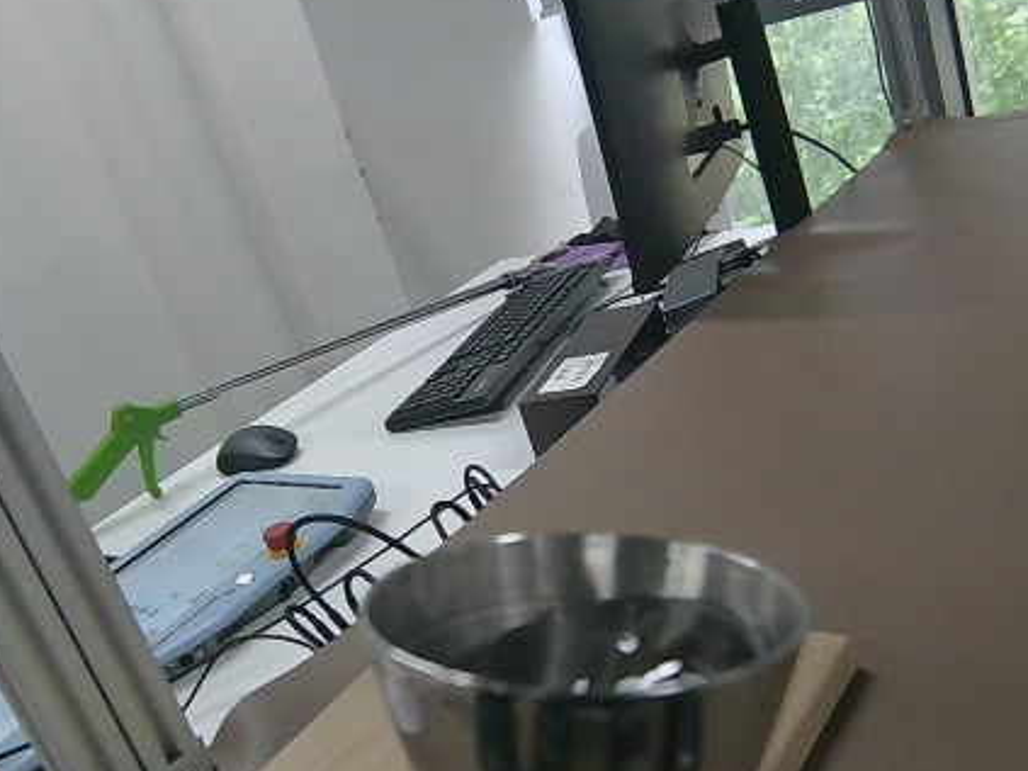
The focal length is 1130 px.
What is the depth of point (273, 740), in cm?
58.0
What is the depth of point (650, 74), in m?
1.047
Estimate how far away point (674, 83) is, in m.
1.114
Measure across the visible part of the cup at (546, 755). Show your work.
Actual size: about 3.4 cm
Edge pixels: (409, 755), (761, 755)
Size in the image = 761 - 409 = 352 px
